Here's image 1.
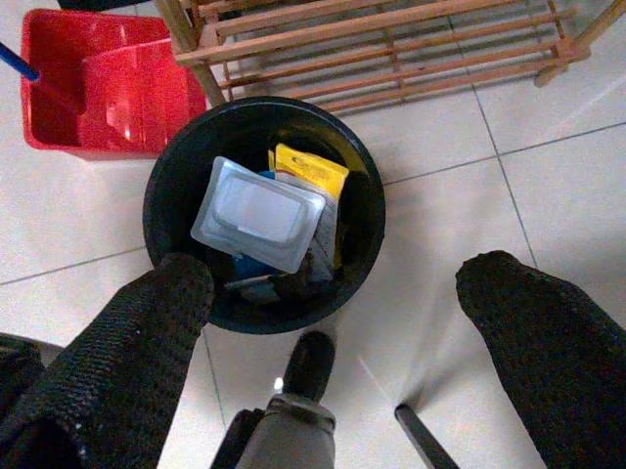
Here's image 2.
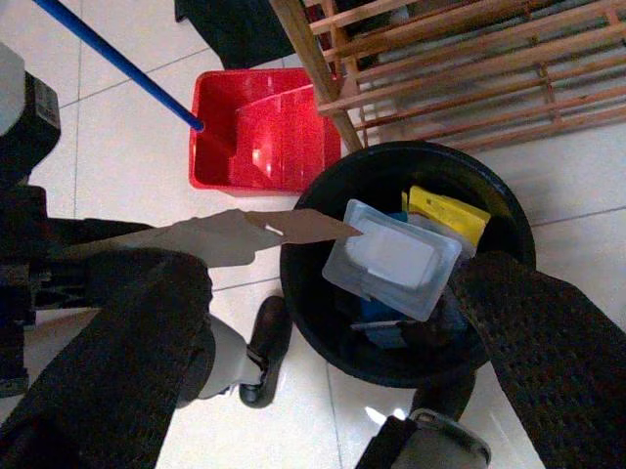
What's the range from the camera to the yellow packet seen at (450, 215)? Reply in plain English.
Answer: About 49.9 centimeters from the camera.
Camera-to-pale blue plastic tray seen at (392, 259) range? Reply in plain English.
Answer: I'd say 51.2 centimeters.
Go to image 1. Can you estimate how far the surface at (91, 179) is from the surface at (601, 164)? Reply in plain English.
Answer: ~86.6 centimeters
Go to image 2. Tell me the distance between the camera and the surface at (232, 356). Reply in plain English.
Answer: Around 42.7 centimeters.
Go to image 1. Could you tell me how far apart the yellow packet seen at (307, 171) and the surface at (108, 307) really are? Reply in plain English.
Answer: They're about 47.5 centimeters apart.
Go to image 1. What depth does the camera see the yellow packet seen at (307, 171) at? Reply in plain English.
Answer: It's about 53.6 centimeters away.
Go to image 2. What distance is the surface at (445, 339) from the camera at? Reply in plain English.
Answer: That's 52.3 centimeters.
